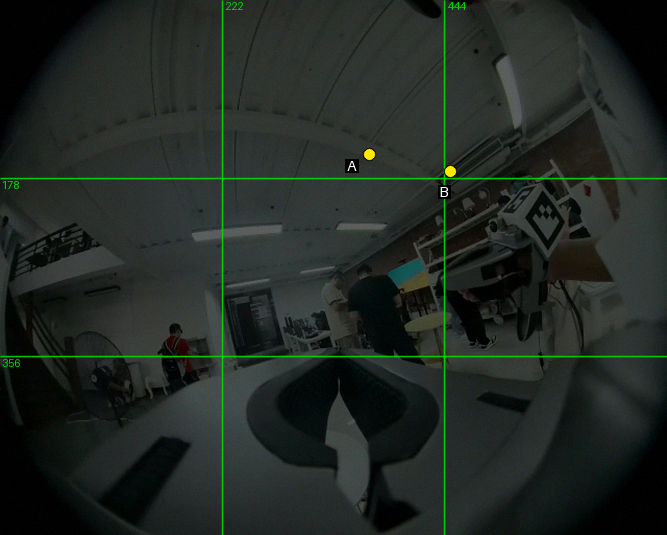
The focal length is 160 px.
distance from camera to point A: 1.67 m
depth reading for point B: 2.28 m
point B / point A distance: 1.88 m
